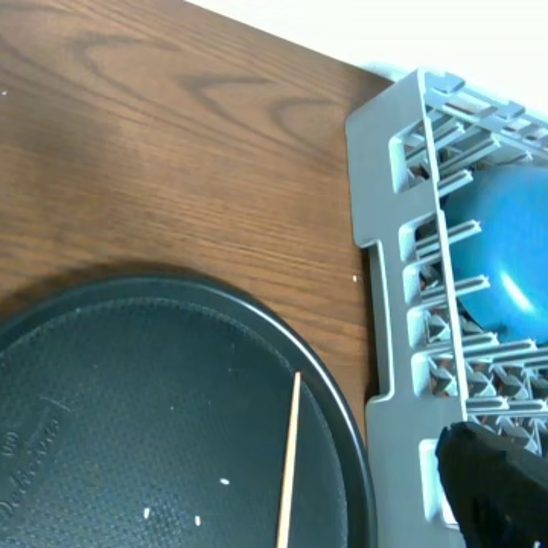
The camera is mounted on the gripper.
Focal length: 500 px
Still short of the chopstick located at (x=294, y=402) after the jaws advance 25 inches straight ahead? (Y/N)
N

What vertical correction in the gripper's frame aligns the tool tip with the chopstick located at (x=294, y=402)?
8.3 inches down

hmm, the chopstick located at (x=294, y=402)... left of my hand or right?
right

